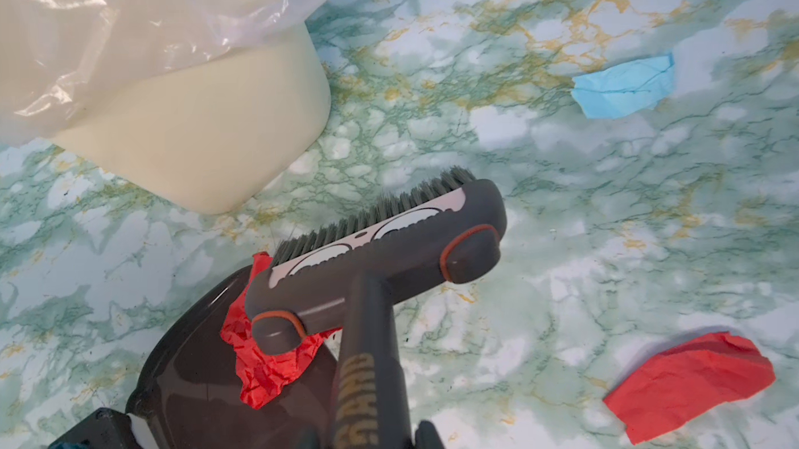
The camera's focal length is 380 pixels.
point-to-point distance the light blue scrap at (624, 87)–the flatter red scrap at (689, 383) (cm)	19.9
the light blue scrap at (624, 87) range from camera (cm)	29.4
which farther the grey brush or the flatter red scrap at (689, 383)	flatter red scrap
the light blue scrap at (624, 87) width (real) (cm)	3.7
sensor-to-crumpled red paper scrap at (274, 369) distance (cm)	29.0
